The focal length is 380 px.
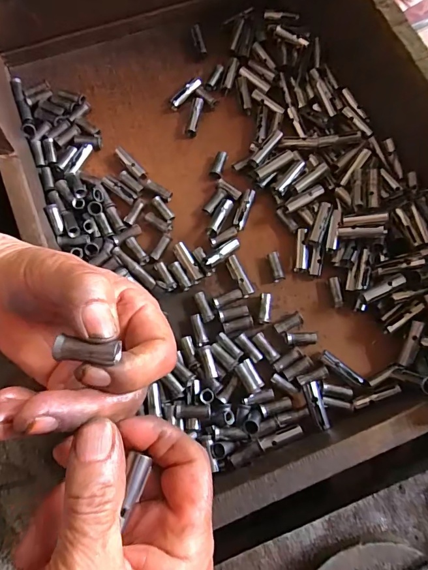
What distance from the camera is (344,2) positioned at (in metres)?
0.406

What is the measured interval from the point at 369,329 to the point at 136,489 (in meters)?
0.230

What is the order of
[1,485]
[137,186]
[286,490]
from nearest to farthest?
1. [286,490]
2. [1,485]
3. [137,186]

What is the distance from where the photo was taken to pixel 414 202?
0.311m

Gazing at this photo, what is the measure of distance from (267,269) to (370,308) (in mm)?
93

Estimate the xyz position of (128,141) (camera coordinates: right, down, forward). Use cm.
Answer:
(-8.4, -14.0, 37.1)

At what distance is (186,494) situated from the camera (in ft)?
0.541

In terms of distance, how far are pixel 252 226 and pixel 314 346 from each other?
120mm

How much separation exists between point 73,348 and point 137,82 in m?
0.339

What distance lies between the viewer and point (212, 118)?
0.380 meters

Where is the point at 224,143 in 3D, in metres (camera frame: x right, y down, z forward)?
(0.010, -0.138, 0.371)

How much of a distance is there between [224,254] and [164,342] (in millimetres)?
157

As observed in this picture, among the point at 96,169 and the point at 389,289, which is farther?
the point at 96,169

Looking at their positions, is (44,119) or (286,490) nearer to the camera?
(286,490)

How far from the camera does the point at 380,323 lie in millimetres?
318

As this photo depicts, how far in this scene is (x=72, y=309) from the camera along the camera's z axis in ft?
0.510

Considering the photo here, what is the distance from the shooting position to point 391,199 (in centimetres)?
31.8

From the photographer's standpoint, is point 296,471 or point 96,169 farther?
point 96,169

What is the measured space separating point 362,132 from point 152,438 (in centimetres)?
31.7

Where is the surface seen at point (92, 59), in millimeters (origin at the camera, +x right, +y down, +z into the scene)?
(-128, -238, 401)

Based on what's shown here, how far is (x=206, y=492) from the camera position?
0.168 m

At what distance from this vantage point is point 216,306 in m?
0.319

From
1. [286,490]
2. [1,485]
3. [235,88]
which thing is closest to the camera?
[286,490]
